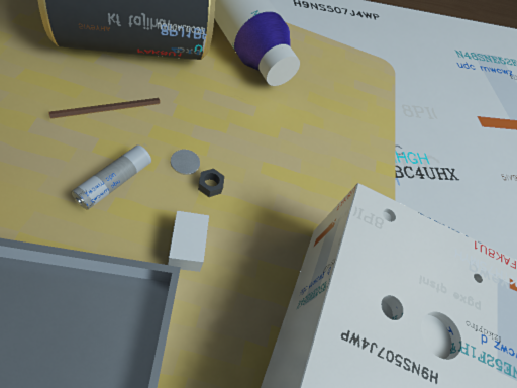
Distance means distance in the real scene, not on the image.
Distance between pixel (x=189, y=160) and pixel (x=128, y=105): 2.4 in
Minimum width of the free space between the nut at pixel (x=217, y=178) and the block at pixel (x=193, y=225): 0.9 in
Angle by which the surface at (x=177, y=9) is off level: 60 deg
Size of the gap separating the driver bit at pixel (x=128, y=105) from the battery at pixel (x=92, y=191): 1.5 in
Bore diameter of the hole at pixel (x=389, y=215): 0.3 in
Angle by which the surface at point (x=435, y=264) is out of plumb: 90 deg
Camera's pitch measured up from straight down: 33 deg
